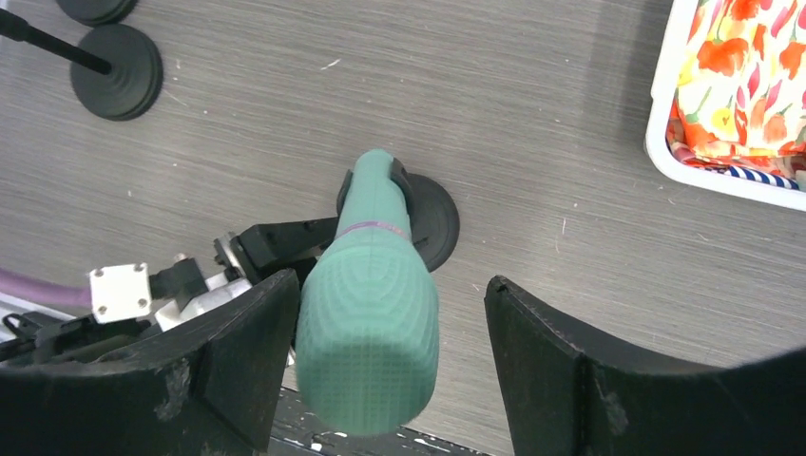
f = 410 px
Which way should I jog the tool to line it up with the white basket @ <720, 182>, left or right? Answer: right
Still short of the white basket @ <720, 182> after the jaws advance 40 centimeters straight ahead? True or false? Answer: false
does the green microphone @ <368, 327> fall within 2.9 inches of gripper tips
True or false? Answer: true
